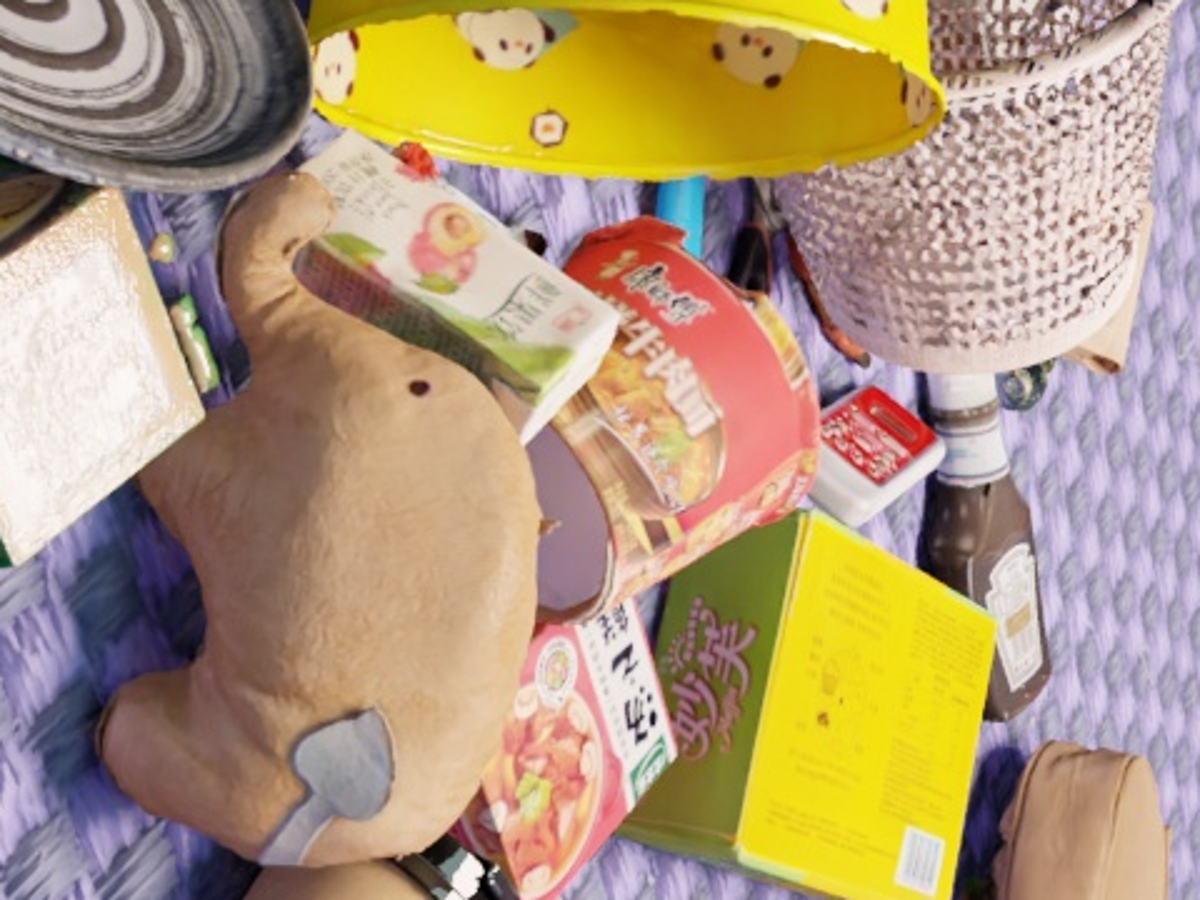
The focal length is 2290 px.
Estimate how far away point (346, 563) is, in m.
0.72
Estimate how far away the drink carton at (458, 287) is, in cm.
80.7
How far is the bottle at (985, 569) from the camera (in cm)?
124.1
